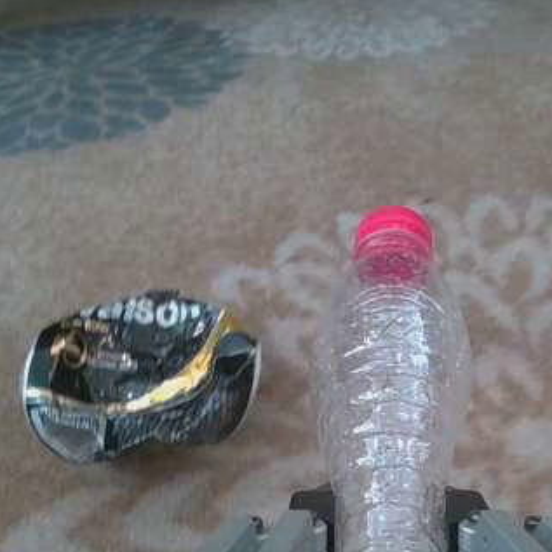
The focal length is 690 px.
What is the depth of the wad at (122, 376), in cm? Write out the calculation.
True size ≈ 9.9 cm
Opposite edges: (22, 392), (261, 354)
Apparent size = √((261 - 22)² + (392 - 354)²) = 242 px
Distance from the camera = focal length × true size / apparent size = 690 × 9.9 / 242 = 28.2 cm
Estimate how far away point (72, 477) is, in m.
0.303
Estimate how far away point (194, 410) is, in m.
0.284
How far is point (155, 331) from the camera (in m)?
0.316
